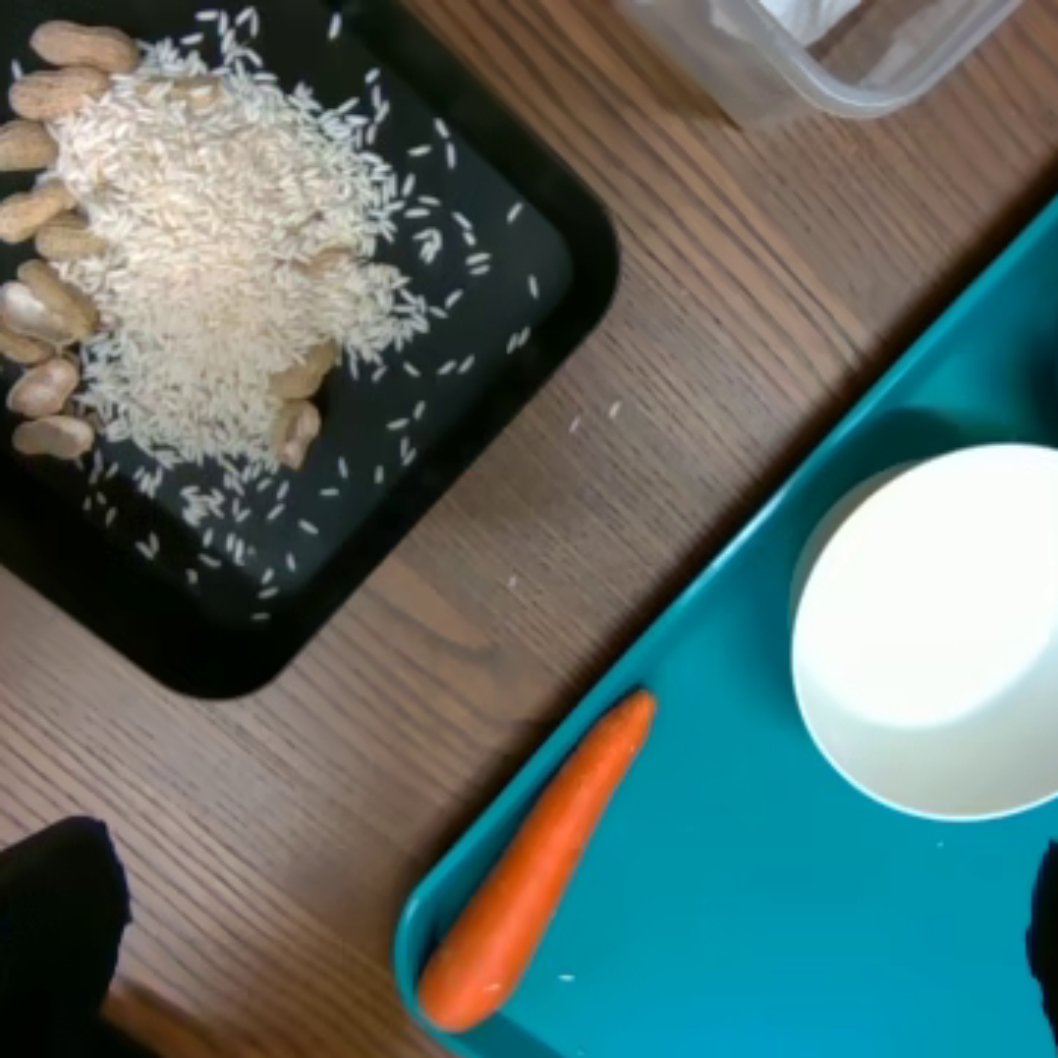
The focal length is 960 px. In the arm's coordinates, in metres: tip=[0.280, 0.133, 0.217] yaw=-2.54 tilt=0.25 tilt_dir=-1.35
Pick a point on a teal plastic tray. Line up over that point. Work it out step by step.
Teal plastic tray: pixel (791, 923)
Going straight down, the gripper lands at: (511, 482)
Error right in the image ≈ 0.105 m
Error up in the image ≈ -0.169 m
Image right, in the arm's axes = (cos(yaw), sin(yaw)) = (cos(-2.54), sin(-2.54)) = (-0.824, -0.566)
Image up, in the arm's axes = (-sin(yaw), cos(yaw)) = (0.566, -0.824)
Move = error right × image right + error up × image up = 0.105 × (-0.824, -0.566) + (-0.169) × (0.566, -0.824) = (-0.182, 0.080) m
Goal = tip + move = (0.280, 0.133) + (-0.182, 0.080) = (0.098, 0.213) m
Distance to move = √((-0.182)² + 0.080²) = 0.199 m
Lined up before the move (within 0.02 m)? 0.199 ≥ 0.02, so no
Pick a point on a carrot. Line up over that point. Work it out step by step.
Carrot: pixel (475, 968)
Going straight down, the gripper lands at: (511, 482)
Error right in the image ≈ -0.013 m
Error up in the image ≈ -0.160 m
Image right, in the arm's axes = (cos(yaw), sin(yaw)) = (cos(-2.54), sin(-2.54)) = (-0.824, -0.566)
Image up, in the arm's axes = (-sin(yaw), cos(yaw)) = (0.566, -0.824)
Move = error right × image right + error up × image up = -0.013 × (-0.824, -0.566) + (-0.160) × (0.566, -0.824) = (-0.080, 0.139) m
Goal = tip + move = (0.280, 0.133) + (-0.080, 0.139) = (0.200, 0.272) m
Distance to move = √((-0.080)² + 0.139²) = 0.160 m
Lined up before the move (within 0.02 m)? 0.160 ≥ 0.02, so no
